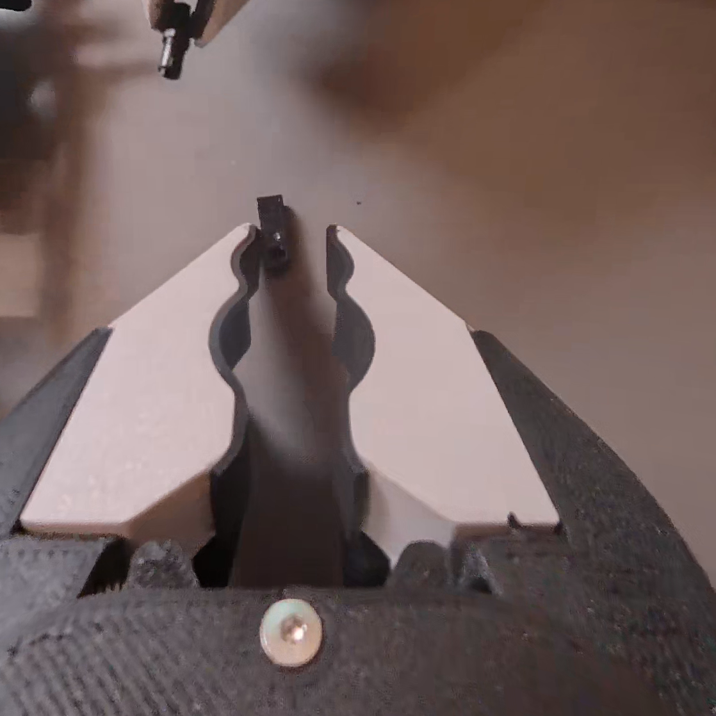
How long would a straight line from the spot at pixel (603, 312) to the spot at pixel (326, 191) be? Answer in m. 0.090 metres
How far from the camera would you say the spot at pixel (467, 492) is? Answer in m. 0.073 metres
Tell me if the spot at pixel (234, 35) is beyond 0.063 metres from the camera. yes
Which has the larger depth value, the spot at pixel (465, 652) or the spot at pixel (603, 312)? the spot at pixel (603, 312)
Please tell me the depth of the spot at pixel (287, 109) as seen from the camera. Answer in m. 0.155 metres
